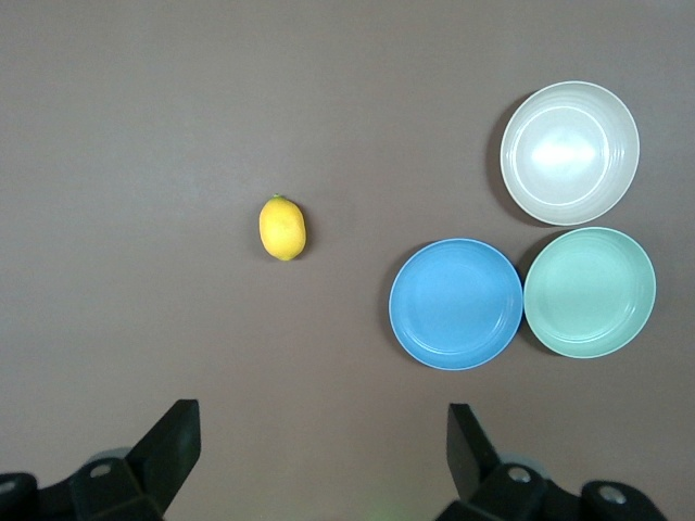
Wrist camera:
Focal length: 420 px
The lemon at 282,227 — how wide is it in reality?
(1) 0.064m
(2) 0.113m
1
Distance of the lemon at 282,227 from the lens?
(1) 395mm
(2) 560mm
2
